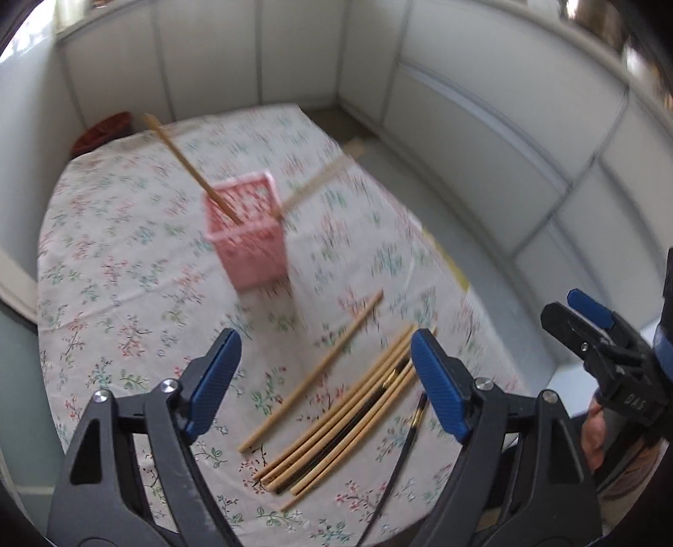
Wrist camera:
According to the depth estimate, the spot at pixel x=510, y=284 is twenty-eight inches from the camera.
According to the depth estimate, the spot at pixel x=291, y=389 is nine inches from the camera.
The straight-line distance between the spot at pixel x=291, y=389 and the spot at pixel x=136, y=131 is forty-five inches.
